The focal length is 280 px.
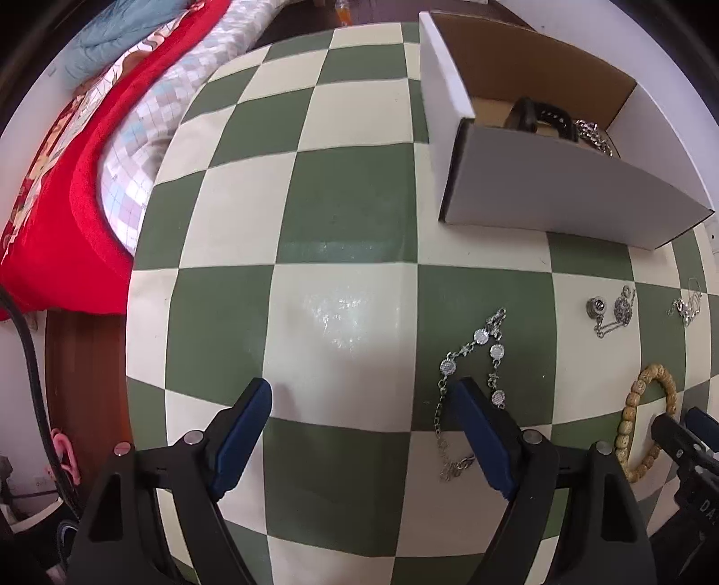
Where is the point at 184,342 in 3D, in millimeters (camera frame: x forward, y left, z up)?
(136, 103, -22)

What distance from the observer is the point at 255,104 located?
0.556ft

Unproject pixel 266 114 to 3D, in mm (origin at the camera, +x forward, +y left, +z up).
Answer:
(164, 72, 145)

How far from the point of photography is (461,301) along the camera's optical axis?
121 mm

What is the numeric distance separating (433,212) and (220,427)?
0.132m

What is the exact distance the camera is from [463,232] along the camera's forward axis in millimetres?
127

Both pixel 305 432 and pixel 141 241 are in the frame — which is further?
pixel 141 241

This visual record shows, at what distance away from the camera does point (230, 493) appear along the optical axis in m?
0.116

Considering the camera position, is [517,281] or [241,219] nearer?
[517,281]

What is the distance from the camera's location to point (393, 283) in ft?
0.416

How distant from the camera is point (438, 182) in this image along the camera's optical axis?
123mm

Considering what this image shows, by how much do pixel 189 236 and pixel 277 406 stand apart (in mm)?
120

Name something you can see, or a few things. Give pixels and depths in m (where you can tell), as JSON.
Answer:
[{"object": "green-and-cream checkered table", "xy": [342, 189], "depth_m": 0.140}, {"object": "silver disc-link bracelet", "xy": [482, 360]}, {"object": "black band", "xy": [539, 118]}, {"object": "silver chain", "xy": [595, 135]}, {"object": "open white cardboard box", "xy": [557, 180], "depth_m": 0.080}]

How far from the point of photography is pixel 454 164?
0.285 feet

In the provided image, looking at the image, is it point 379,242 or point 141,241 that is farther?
point 141,241

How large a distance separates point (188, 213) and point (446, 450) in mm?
207

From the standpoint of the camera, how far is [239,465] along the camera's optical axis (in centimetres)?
7.2
